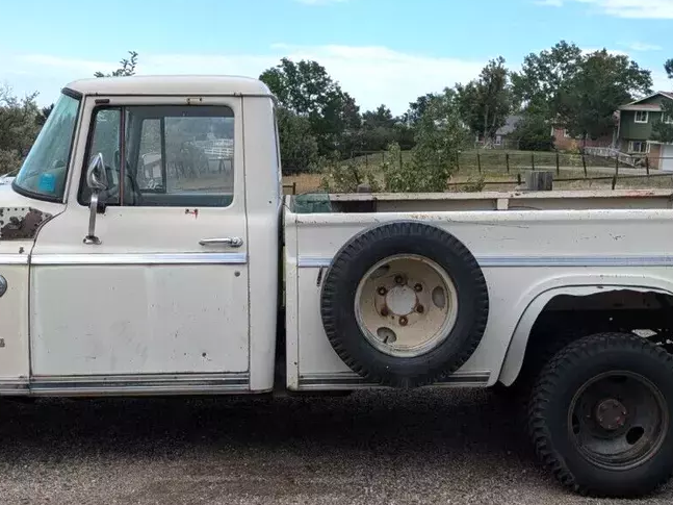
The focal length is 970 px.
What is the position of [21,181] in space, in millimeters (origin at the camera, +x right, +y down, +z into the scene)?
(-1635, -367, 4962)

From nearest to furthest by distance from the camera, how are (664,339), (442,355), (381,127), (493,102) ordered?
(442,355)
(664,339)
(381,127)
(493,102)

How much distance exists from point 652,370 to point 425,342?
1125 mm

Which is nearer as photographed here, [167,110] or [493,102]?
[167,110]

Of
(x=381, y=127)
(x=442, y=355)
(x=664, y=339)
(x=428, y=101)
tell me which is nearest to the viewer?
(x=442, y=355)

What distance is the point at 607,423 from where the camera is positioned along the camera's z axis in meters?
4.89

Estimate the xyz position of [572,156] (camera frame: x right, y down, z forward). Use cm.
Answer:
(1444, -586, 6010)

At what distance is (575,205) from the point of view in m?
6.25

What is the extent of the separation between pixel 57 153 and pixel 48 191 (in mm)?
206

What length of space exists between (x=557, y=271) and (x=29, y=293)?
8.46 ft

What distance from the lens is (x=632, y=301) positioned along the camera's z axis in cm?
506

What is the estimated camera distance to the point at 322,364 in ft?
15.7

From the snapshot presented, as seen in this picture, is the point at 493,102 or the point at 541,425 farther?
the point at 493,102

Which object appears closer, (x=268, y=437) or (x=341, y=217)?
(x=341, y=217)

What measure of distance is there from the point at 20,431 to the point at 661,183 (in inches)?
1289

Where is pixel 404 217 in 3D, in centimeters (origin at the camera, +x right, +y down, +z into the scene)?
(33, -17, 473)

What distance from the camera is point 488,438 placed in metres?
5.74

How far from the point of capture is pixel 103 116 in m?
4.83

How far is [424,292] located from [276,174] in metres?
0.96

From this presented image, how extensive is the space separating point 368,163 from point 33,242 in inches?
873

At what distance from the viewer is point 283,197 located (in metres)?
5.45

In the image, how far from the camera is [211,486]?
4.77 m

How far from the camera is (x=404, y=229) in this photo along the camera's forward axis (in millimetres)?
4519
